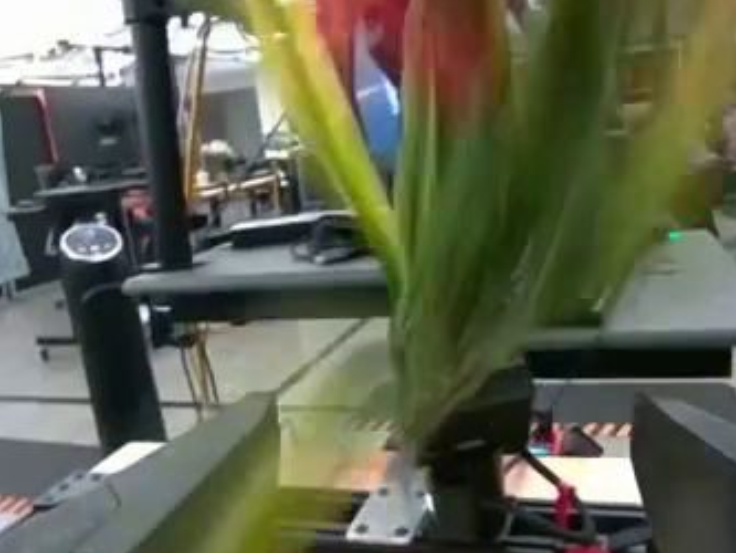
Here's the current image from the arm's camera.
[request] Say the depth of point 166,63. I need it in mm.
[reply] About 939 mm
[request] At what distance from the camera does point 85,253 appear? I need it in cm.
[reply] About 143.3 cm
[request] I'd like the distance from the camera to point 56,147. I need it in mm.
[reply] About 3755 mm
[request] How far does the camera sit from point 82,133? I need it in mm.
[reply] About 3759 mm
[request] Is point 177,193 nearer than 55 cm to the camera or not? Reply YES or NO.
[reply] NO
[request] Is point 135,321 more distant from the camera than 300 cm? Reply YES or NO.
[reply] NO
